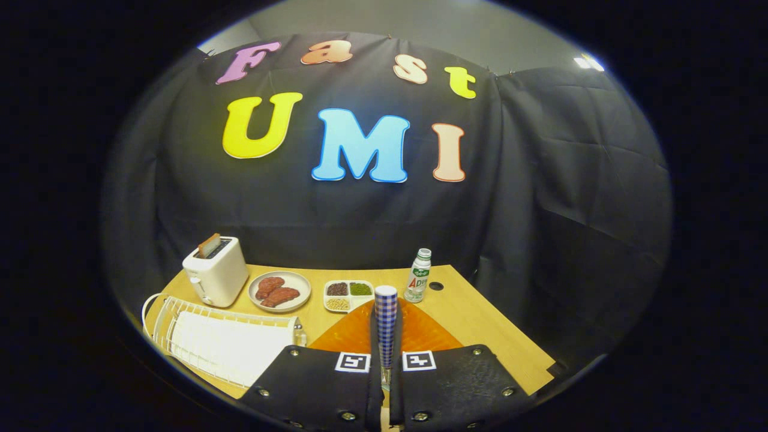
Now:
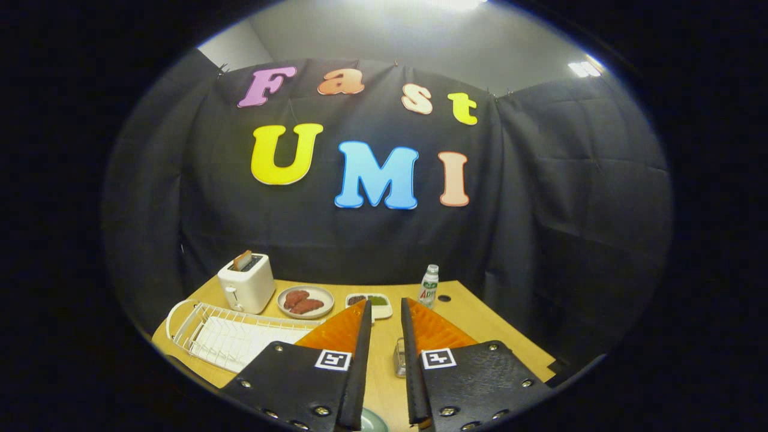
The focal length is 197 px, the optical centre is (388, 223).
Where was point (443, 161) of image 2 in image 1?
[437, 133]
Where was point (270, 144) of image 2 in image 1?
[244, 116]
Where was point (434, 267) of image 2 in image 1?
[426, 252]
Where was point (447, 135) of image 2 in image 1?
[443, 107]
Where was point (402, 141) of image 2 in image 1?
[391, 110]
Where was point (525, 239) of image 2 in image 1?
[525, 222]
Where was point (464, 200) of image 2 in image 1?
[460, 176]
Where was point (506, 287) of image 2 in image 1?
[501, 274]
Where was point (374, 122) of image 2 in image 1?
[360, 90]
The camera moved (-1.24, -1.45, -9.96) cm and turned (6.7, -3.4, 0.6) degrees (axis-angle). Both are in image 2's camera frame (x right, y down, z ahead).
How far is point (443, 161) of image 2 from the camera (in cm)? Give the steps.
Same point in image 1: (437, 133)
Lens distortion: too large to triangulate
Depth by eye ≈ 85.0 cm
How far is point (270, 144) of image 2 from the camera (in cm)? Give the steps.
Same point in image 1: (244, 116)
Lens distortion: too large to triangulate
Depth by eye ≈ 64.4 cm
